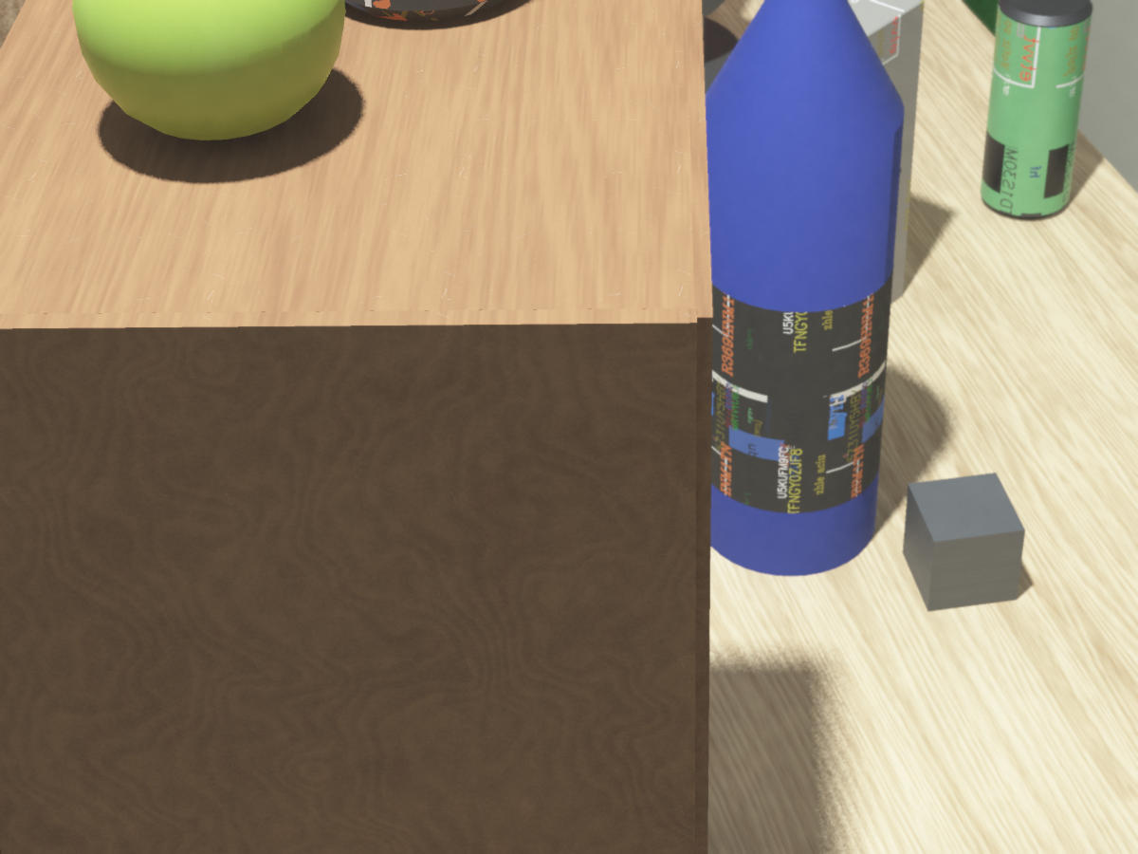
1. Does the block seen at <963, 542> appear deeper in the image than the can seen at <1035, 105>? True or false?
false
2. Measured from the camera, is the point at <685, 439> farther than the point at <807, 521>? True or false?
false
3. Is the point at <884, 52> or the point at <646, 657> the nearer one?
the point at <646, 657>
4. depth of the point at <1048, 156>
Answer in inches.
about 49.4 inches
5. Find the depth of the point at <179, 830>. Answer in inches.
about 22.5 inches
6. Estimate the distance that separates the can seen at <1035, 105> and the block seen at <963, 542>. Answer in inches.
about 13.9 inches
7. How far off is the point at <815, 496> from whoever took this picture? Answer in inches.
about 39.7 inches
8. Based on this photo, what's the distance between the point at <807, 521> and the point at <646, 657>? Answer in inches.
about 19.7 inches
